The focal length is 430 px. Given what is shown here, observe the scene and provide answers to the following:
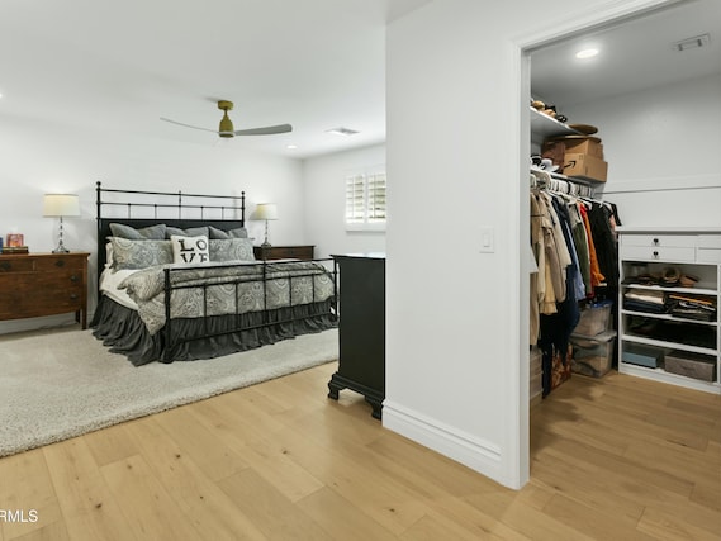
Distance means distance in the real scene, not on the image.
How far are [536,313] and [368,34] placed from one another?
1.97 meters

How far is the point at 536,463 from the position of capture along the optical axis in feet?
6.89

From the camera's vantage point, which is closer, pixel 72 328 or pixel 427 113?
pixel 427 113

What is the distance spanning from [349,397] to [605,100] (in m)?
3.32

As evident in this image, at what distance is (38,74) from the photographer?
3.31 metres

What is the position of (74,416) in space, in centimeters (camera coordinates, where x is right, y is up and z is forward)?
(-168, -86, 250)

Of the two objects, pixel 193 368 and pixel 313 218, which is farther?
pixel 313 218

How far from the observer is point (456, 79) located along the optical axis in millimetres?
2043

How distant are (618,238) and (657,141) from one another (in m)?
0.91

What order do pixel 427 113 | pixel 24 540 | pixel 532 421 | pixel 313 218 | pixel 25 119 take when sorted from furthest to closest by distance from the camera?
1. pixel 313 218
2. pixel 25 119
3. pixel 532 421
4. pixel 427 113
5. pixel 24 540

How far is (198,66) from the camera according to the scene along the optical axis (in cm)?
321

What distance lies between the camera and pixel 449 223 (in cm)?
211

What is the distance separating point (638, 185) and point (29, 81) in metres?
5.09

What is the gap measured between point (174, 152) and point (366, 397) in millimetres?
4682

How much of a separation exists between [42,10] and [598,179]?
4014mm

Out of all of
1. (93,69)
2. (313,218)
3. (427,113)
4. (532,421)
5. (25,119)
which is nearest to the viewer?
(427,113)

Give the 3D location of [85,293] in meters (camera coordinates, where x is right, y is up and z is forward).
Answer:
(-3.00, -0.25, 4.63)

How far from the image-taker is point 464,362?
207 centimetres

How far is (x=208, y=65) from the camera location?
3187 millimetres

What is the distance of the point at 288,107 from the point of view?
14.0 feet

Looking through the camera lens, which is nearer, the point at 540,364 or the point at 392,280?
the point at 392,280

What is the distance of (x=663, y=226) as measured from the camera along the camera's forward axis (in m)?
3.52

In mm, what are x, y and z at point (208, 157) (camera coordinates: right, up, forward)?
(-2171, 1608, 6103)
